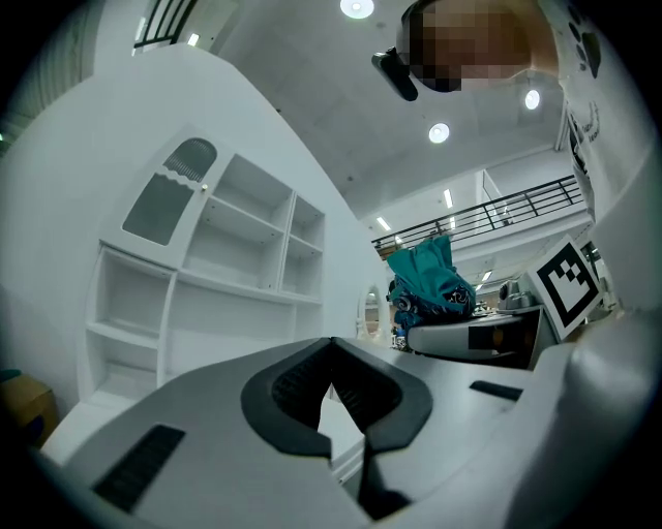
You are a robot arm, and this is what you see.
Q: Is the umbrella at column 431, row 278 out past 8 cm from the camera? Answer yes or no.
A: Yes
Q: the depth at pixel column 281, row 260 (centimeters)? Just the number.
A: 76.1
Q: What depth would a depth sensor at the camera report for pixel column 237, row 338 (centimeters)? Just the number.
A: 71.2
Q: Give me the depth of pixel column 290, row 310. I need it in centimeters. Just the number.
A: 100.2
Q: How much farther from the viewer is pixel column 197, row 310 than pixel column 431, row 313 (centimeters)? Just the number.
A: 46.5
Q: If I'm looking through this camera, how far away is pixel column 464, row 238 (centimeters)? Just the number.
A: 334.3
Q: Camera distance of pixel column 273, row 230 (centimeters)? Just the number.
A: 79.0
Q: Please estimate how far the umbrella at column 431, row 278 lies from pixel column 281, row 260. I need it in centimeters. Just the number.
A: 71.0
